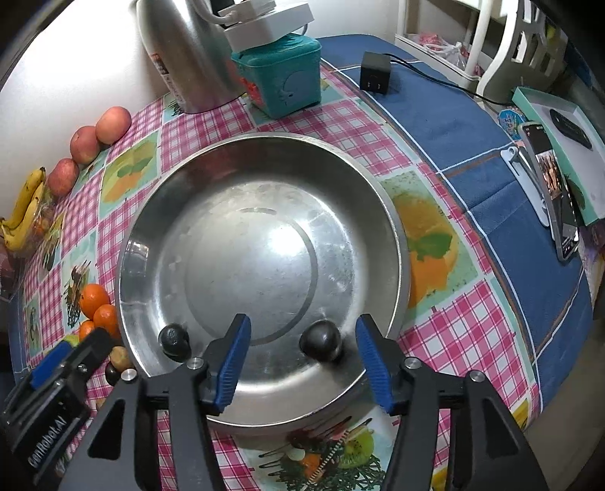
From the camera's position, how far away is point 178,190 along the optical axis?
19.2 centimetres

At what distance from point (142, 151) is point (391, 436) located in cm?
43.1

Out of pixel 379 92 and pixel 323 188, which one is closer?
pixel 323 188

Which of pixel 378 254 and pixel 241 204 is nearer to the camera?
pixel 378 254

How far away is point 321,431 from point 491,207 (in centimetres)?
25.5

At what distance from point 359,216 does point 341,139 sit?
10.0 cm

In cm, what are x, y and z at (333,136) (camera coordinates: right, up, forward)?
(3.3, 12.8, 21.5)

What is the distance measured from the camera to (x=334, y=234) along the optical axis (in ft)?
0.59

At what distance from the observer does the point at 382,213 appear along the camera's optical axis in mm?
152

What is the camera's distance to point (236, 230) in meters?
0.19

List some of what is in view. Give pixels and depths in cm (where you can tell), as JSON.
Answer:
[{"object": "charger", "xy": [374, 72], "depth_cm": 20.5}, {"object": "steel bowl", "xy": [250, 264], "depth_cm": 18.4}, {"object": "phone", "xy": [552, 189]}]

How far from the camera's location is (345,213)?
179 millimetres

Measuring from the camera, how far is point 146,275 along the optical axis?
180 mm

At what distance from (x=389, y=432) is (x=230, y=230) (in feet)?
0.69

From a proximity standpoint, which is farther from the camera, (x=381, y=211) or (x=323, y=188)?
(x=323, y=188)

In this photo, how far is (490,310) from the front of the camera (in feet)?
0.48

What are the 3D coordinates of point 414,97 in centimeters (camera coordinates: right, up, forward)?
(15.2, 21.9, 22.8)

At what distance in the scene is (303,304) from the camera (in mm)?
170
